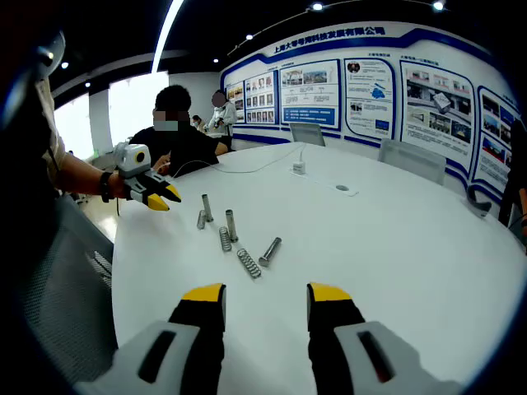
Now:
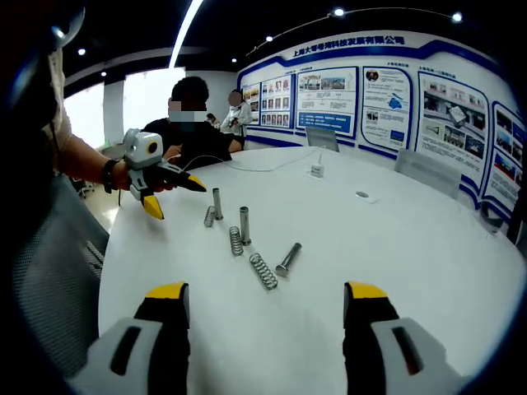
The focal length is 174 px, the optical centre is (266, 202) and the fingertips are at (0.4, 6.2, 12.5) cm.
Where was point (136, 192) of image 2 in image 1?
[138, 195]
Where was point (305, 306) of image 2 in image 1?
[285, 291]
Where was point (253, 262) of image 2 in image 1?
[240, 256]
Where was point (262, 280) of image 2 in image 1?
[248, 270]
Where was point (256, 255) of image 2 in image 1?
[242, 250]
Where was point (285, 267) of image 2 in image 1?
[266, 258]
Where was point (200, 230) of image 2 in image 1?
[194, 232]
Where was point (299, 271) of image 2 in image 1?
[280, 262]
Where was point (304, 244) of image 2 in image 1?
[284, 238]
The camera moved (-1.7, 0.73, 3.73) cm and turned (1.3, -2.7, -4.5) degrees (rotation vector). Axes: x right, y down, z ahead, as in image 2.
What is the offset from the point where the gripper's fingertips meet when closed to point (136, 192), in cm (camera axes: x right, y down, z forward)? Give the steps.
Match in image 1: (138, 195)
Lens distortion: too large to triangulate
Depth by eye ~ 23.3 cm
Right of the camera ~ -22.1 cm
Down from the camera ~ -1.7 cm
Offset = (right, down, depth) - fingertips = (-22.1, -1.7, 23.3) - (0.4, 6.2, 12.5) = (-22.5, -7.9, 10.8) cm
Is that point where the fingertips would close? no
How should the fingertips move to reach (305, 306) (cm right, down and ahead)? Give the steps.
Match in image 1: (285, 291)
Lens distortion: too large to triangulate
Depth by eye ~ 15.8 cm
Right of the camera ~ 4.0 cm
Down from the camera ~ 11.0 cm
Offset = (right, down, depth) - fingertips = (4.0, 11.0, 15.8) - (0.4, 6.2, 12.5) = (3.6, 4.8, 3.3) cm
Is that point where the fingertips would close? no
